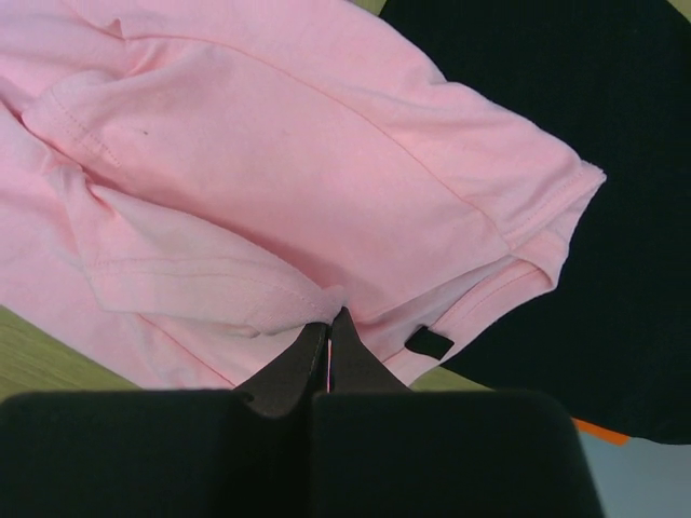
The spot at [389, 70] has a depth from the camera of 205 mm.
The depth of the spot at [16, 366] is 245 mm.
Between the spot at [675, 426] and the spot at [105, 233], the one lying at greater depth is the spot at [675, 426].
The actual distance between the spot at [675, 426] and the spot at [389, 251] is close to 209 mm.
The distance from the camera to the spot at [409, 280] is 208 mm.
